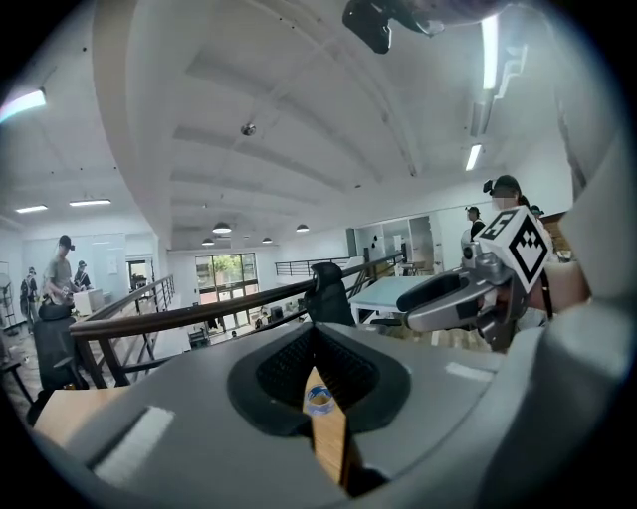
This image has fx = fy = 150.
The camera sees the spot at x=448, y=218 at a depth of 3971 millimetres.
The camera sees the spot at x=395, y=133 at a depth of 2288 millimetres.
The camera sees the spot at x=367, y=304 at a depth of 1292 millimetres.
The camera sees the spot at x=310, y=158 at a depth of 3545 millimetres.
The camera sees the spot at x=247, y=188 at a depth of 4295 millimetres.
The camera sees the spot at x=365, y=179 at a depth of 4949 millimetres.
